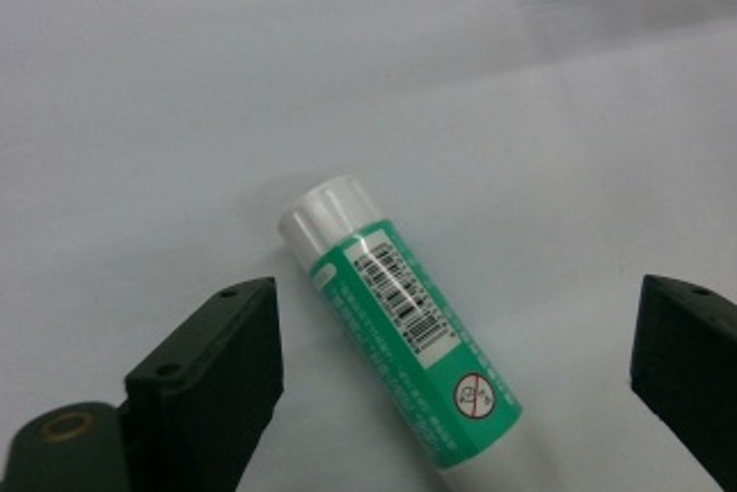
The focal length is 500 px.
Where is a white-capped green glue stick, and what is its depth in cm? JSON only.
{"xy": [461, 410], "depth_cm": 10.9}
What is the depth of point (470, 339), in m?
0.117
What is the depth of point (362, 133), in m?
0.146
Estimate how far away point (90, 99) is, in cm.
13.3
